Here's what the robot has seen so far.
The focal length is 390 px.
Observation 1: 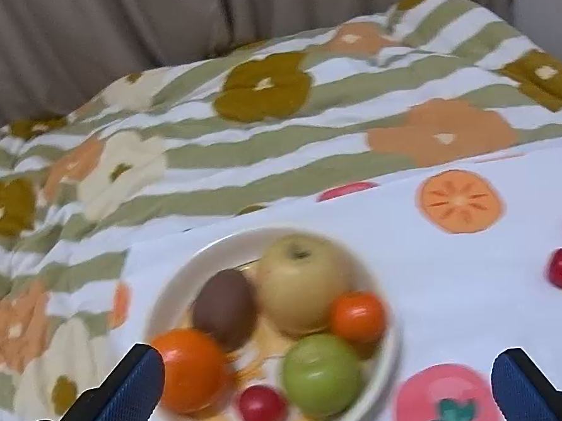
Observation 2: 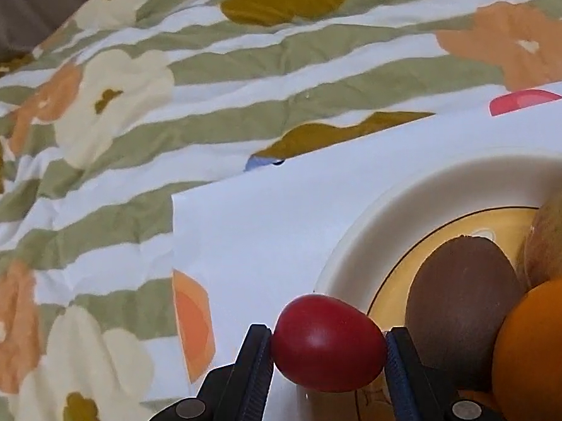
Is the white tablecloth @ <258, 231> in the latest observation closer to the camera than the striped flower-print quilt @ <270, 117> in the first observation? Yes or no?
Yes.
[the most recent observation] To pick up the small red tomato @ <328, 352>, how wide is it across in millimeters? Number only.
35
